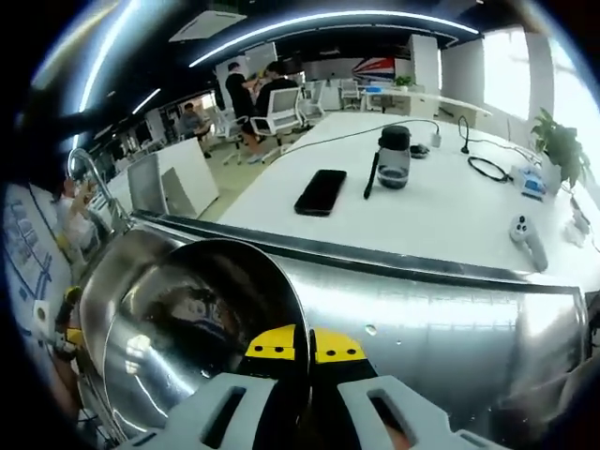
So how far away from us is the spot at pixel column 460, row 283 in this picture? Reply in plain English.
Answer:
Relative to the camera, the spot at pixel column 460, row 283 sits at a depth of 174 mm.
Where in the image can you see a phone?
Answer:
column 320, row 191
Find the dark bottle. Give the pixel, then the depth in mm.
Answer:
column 393, row 157, 358 mm
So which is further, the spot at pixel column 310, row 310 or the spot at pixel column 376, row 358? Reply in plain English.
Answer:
Between the spot at pixel column 376, row 358 and the spot at pixel column 310, row 310, the one that lies farther from the camera is the spot at pixel column 310, row 310.
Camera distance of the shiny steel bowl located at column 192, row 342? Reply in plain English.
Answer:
The distance between the lens and the shiny steel bowl located at column 192, row 342 is 139 mm.
